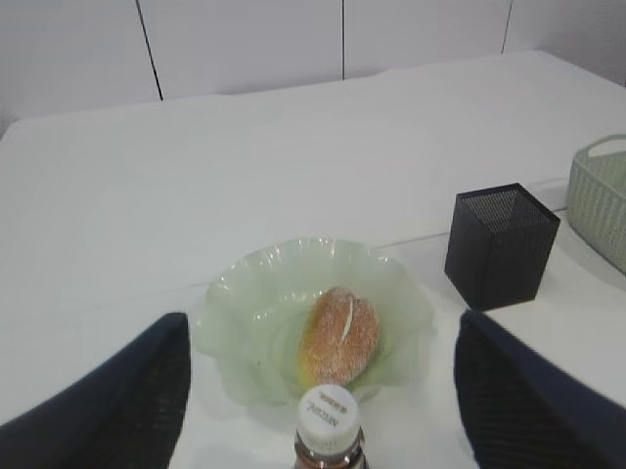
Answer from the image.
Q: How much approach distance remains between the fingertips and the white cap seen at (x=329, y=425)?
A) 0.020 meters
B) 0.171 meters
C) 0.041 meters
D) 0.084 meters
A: D
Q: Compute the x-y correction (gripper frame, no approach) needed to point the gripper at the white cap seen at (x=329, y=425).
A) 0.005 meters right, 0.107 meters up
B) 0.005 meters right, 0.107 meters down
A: B
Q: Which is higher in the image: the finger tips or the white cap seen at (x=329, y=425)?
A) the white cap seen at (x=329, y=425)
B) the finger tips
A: B
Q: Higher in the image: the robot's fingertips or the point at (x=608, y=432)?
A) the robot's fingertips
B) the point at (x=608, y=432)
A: A
